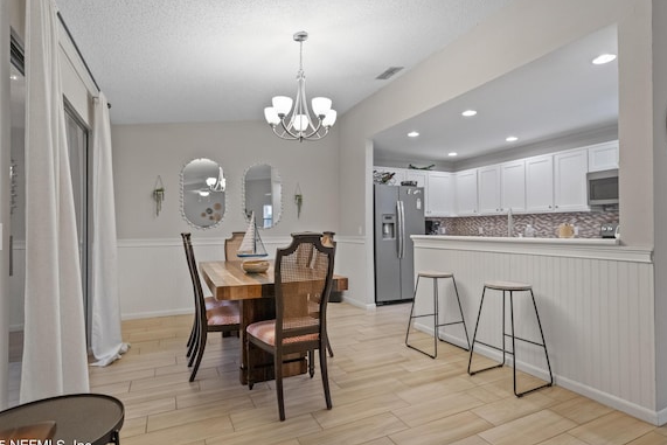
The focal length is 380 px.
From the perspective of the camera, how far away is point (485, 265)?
10.9 ft

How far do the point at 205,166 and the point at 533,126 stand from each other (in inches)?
170

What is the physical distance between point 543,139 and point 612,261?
3636 mm

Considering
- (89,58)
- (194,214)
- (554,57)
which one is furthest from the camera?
(194,214)

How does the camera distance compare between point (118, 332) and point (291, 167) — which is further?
point (291, 167)

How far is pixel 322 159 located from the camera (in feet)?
19.2

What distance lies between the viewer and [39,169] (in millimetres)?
1883

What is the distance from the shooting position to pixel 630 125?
2.23m

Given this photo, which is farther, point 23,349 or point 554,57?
point 554,57

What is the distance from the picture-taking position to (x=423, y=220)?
233 inches

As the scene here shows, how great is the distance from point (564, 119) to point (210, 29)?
3.98 meters

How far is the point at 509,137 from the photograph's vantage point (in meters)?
5.25

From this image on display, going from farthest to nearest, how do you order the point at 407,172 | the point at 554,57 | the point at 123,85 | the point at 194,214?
1. the point at 407,172
2. the point at 194,214
3. the point at 123,85
4. the point at 554,57

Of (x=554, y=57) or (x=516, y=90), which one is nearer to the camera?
(x=554, y=57)

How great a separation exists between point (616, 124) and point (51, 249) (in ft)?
18.7

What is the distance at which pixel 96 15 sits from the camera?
8.79 ft

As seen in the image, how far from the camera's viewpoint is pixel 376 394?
8.53ft

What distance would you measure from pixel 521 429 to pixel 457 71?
287cm

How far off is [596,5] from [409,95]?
2005mm

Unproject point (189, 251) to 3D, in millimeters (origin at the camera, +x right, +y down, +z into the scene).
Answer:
(-1118, 226, 2988)

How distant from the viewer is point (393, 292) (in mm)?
5531

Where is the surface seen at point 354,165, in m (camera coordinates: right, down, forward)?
(0.30, -0.82, 5.46)

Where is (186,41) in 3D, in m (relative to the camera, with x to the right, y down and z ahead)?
(-1.21, -1.50, 3.15)
